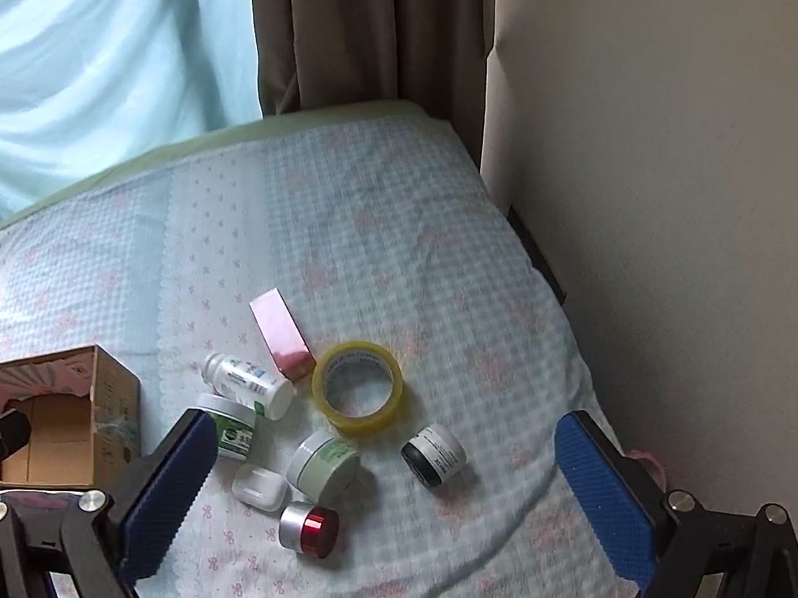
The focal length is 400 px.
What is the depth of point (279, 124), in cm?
71.7
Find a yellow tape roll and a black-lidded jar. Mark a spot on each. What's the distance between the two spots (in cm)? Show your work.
Yellow tape roll: at (361, 387), depth ~ 43.7 cm
Black-lidded jar: at (436, 456), depth ~ 34.5 cm
Difference across the image ~ 8.6 cm
Depth difference = 43.7 - 34.5 = 9.2 cm
Total distance = sqrt(difference across the image**2 + depth difference**2) = sqrt(8.6**2 + 9.2**2) = 12.6 cm
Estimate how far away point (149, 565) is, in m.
0.063
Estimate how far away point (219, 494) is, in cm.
37.5
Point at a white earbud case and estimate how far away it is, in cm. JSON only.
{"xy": [261, 486], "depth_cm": 36.7}
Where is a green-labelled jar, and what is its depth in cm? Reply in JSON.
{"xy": [233, 430], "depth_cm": 36.5}
